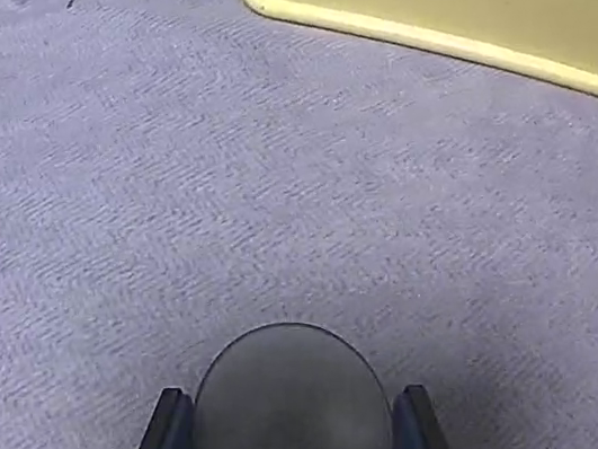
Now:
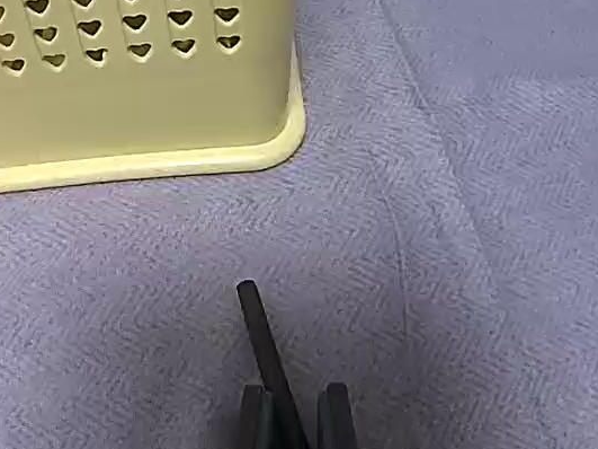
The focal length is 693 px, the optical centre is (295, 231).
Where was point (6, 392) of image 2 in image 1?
[421, 189]
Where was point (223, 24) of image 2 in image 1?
out of view
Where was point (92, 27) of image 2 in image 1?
out of view
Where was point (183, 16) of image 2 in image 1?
out of view
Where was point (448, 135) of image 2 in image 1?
out of view
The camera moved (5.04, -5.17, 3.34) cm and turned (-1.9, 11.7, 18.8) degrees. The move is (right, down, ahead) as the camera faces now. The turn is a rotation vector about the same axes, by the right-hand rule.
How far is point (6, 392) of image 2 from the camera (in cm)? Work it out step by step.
In image 1: (421, 189)
Lens distortion: too large to triangulate
Depth: about 13.0 cm
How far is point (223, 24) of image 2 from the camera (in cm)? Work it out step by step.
In image 1: out of view, so can't triangulate
Depth: about 12.8 cm
